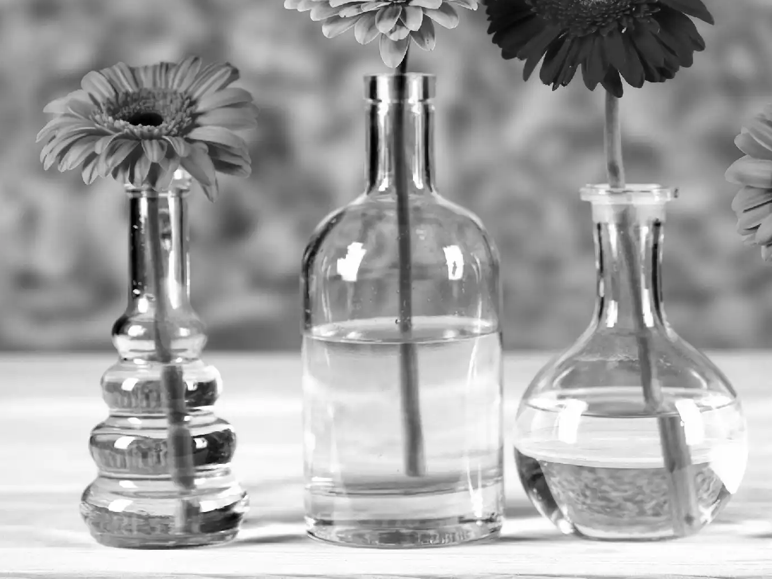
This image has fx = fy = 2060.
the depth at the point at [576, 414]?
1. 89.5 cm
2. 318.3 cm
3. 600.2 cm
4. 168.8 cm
1
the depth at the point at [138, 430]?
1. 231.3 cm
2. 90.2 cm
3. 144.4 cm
2
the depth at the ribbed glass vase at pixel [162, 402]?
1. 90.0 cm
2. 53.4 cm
1
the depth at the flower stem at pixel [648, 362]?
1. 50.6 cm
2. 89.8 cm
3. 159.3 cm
2
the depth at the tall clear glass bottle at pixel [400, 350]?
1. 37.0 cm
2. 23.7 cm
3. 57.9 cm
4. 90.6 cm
4
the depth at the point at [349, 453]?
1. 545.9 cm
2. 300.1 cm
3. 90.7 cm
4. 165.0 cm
3
